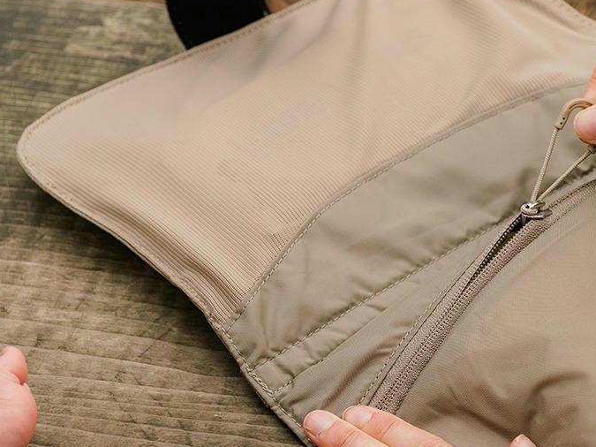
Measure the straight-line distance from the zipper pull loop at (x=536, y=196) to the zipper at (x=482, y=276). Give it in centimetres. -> 6.4
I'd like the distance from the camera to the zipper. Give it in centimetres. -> 75.4
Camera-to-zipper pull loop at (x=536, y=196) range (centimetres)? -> 77.8
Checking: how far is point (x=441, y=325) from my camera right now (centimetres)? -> 74.0
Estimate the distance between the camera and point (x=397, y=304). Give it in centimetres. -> 76.6
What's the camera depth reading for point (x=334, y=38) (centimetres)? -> 87.2
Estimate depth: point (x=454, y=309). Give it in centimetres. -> 74.3
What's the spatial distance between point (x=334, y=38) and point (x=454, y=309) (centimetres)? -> 23.9
